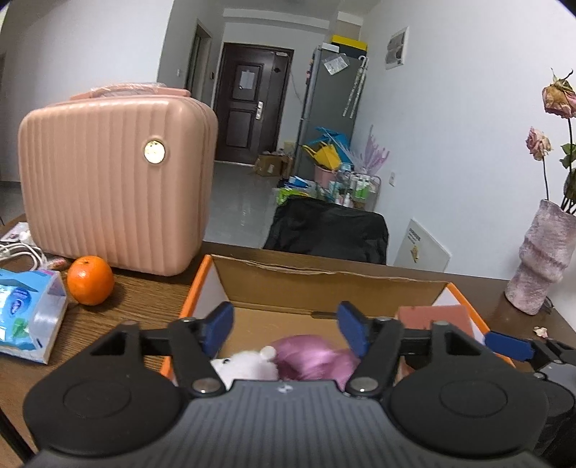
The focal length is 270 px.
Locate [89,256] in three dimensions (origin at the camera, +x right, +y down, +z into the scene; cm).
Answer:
(-24.0, 1.9, 26.4)

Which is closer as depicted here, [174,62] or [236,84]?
[174,62]

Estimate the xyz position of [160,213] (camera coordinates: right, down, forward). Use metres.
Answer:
(-0.146, -0.032, 0.286)

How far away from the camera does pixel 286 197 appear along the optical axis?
3.573 feet

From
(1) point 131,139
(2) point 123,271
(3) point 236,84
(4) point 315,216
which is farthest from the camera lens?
(3) point 236,84

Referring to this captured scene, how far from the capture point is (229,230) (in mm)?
2294

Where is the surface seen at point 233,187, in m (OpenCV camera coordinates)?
(-0.678, -0.689, 3.361)

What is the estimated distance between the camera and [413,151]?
1412 millimetres

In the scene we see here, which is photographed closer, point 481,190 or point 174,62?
point 481,190

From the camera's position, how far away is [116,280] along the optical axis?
315mm

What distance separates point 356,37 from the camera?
259.7cm

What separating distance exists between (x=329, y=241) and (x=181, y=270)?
2.805ft

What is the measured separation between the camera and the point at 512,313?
1.298ft

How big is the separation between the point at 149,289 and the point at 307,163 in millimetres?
2631

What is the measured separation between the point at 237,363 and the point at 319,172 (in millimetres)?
2500

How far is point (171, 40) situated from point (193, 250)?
2642 millimetres

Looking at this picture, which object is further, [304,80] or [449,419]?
[304,80]

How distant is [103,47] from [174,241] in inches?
111.07

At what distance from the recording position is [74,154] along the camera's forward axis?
0.240 meters

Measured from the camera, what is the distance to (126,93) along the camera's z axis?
0.274 meters

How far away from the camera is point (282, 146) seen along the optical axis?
435.6 cm

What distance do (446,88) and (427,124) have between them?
0.252 meters

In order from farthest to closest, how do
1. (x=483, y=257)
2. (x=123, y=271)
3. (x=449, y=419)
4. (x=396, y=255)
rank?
(x=396, y=255), (x=483, y=257), (x=123, y=271), (x=449, y=419)
